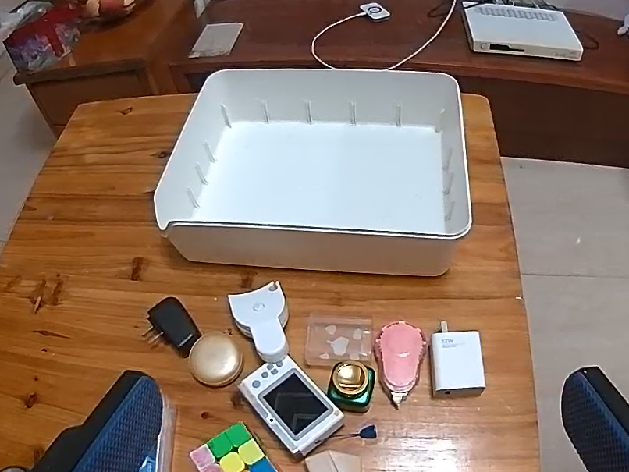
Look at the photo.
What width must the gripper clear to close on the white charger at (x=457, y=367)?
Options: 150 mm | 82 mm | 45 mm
45 mm
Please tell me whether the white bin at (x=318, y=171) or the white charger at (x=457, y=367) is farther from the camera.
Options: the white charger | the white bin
the white bin
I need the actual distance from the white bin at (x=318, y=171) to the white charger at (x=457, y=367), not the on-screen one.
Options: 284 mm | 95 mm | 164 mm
284 mm
